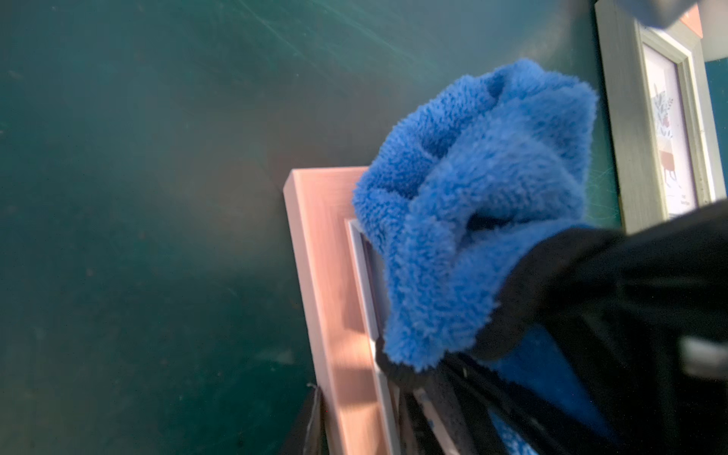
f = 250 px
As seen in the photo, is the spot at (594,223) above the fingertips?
yes

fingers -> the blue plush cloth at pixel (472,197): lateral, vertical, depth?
right by 25 millimetres, then up by 69 millimetres, then back by 7 millimetres

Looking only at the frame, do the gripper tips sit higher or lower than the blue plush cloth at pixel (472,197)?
lower

